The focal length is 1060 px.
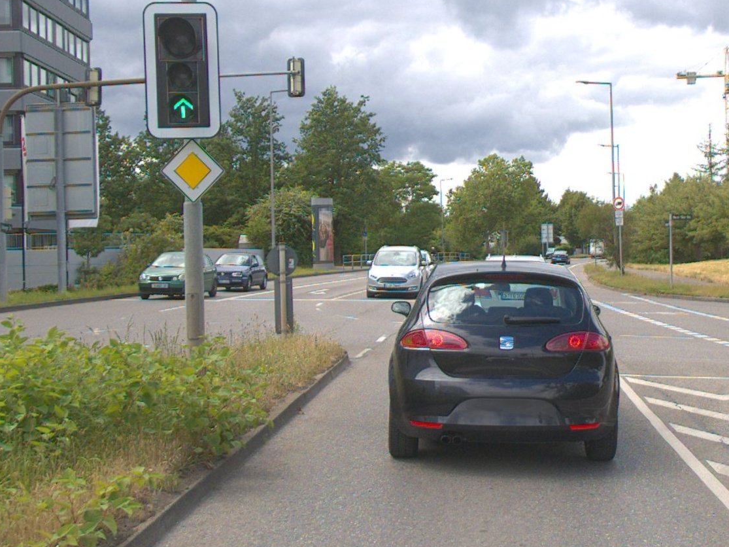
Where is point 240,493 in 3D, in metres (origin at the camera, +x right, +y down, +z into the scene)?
(-0.80, 1.36, 7.04)

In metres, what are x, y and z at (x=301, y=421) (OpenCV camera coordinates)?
(-0.56, 1.28, 9.80)

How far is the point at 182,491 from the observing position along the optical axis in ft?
20.4

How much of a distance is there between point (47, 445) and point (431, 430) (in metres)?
2.42

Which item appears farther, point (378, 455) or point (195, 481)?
point (378, 455)

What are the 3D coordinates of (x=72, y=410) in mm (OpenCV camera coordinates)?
(-1790, 806, 6785)

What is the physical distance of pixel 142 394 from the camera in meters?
6.83

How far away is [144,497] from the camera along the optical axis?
5835mm

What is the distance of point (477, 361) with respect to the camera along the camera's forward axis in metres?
7.13

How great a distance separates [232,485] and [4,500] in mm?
1922

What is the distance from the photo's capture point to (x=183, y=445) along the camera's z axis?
6.92 meters

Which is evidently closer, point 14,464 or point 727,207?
point 14,464

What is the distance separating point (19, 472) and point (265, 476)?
2022 mm

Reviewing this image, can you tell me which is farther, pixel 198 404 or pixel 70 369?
pixel 70 369

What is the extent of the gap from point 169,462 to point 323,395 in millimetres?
4902

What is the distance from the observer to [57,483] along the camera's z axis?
5779mm

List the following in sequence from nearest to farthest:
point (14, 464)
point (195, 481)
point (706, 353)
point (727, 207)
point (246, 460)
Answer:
point (14, 464)
point (195, 481)
point (246, 460)
point (706, 353)
point (727, 207)

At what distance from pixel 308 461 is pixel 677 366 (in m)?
8.11

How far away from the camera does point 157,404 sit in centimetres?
684

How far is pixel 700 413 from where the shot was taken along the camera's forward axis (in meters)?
10.2

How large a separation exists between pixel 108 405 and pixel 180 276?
27.0m

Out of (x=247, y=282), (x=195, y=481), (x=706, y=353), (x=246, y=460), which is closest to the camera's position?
(x=195, y=481)

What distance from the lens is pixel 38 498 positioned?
16.3ft
